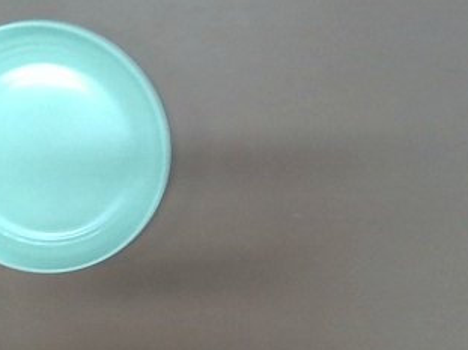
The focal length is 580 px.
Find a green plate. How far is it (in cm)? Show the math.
Position in the image: (42, 146)
Edge pixels: (42, 21), (42, 272)
Apparent span = 272 - 21 = 251 px
Physical span ≈ 19.8 cm
Depth = focal length · physical span / apparent span = 580 · 19.8 / 251 = 45.8 cm
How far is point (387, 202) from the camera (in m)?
0.49
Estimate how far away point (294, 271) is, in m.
0.51
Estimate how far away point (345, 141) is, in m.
0.48
